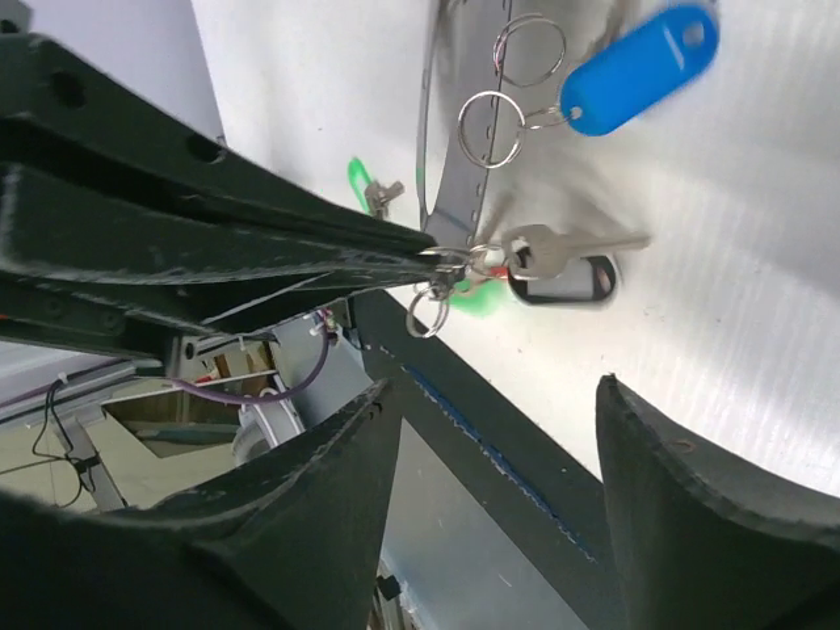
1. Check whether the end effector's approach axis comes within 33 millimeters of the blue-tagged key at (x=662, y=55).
no
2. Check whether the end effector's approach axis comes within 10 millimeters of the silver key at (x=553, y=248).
no
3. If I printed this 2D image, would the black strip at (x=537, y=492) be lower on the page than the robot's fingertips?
yes
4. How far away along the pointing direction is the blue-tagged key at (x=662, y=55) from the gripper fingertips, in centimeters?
about 8.0 centimeters
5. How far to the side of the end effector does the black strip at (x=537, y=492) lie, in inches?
right by 0.9 inches
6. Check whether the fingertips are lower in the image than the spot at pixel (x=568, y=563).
no
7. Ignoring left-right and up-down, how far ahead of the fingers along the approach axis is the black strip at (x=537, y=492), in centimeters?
about 5.9 centimeters
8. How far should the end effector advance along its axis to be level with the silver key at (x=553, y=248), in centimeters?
about 6.3 centimeters
